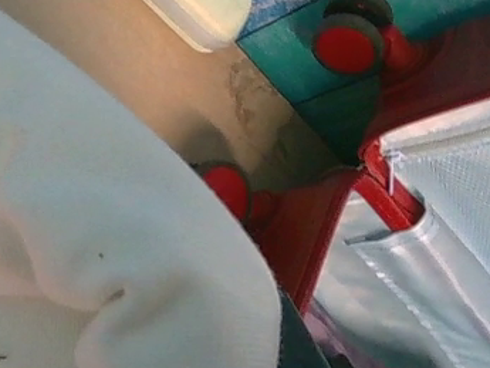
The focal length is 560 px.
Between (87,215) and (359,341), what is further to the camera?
(359,341)

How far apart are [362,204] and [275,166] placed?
11.0 cm

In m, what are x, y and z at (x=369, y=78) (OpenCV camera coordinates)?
(0.116, -0.099, 0.515)

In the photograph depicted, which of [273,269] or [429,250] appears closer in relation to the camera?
[273,269]

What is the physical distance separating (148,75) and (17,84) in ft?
1.085

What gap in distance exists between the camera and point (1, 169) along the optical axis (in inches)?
3.70

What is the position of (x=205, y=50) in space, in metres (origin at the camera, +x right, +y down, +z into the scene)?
(-0.033, -0.109, 0.444)

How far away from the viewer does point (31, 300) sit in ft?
0.335

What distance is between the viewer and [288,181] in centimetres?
52.5

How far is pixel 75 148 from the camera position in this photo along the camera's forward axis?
9.3 cm

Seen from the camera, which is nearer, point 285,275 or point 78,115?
point 78,115

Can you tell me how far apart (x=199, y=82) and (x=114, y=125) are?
37.2cm

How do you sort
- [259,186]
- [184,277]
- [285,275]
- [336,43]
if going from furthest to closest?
[259,186] → [336,43] → [285,275] → [184,277]

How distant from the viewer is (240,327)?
77mm

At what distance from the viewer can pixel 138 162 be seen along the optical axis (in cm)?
9.1

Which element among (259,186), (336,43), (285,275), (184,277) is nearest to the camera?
(184,277)

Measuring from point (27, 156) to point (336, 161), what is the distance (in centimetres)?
50.8

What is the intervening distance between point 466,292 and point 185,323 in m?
0.459

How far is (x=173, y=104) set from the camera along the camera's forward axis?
0.438 meters

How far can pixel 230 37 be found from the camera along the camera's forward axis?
435mm

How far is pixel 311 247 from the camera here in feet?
1.149

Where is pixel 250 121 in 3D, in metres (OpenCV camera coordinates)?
(0.005, -0.057, 0.499)
